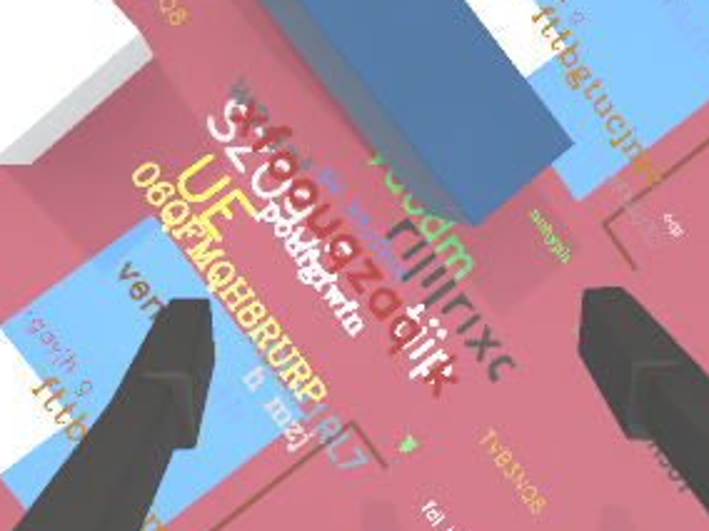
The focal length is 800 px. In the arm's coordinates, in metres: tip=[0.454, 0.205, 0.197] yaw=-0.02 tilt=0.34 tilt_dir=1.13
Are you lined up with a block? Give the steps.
Block: pixel (393, 38)
Where the gripper would land: (310, 247)
Gap right in the picture ≈ 0.016 m
Gap up in the picture ≈ 0.054 m
Picture right, in the arm's axes = (cos(yaw), sin(yaw)) = (cos(-0.02), sin(-0.02)) = (1.000, -0.020)
Picture up, in the arm's axes = (-sin(yaw), cos(yaw)) = (0.020, 1.000)
Move = gap right × picture right + gap up × picture up = 0.016 × (1.000, -0.020) + 0.054 × (0.020, 1.000) = (0.017, 0.054) m
Target = tip + move = (0.454, 0.205) + (0.017, 0.054) = (0.471, 0.259) m
Distance to move = √(0.017² + 0.054²) = 0.057 m
Lined up (within 0.02 m)? 0.057 ≥ 0.02, so no
